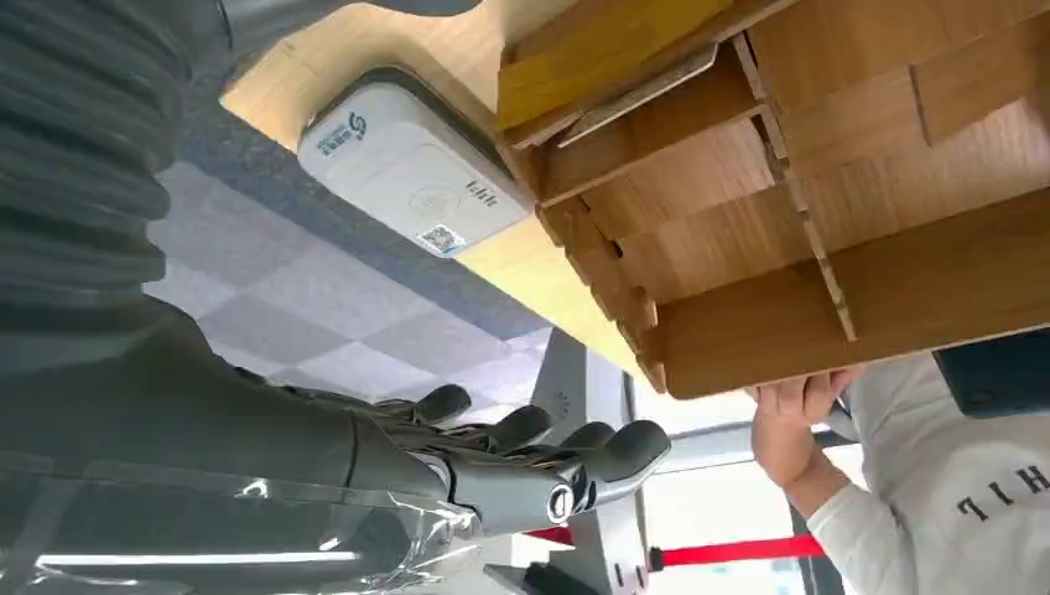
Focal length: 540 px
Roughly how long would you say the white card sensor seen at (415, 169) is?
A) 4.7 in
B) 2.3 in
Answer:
A) 4.7 in
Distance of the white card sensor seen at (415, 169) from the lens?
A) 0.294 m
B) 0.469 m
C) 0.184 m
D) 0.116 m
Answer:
A) 0.294 m
